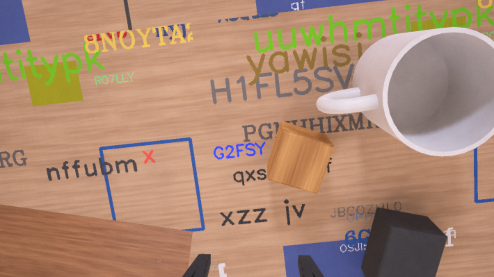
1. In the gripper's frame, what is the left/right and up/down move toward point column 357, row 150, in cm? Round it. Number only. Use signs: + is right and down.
(9, -1)
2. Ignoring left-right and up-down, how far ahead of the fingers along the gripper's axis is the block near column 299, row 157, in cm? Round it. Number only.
12
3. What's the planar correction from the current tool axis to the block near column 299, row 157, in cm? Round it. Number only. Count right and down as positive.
(3, -1)
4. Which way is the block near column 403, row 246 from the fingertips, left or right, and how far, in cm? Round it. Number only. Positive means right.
11
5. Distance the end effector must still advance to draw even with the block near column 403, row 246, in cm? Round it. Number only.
12
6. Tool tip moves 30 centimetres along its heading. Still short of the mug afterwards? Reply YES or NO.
NO
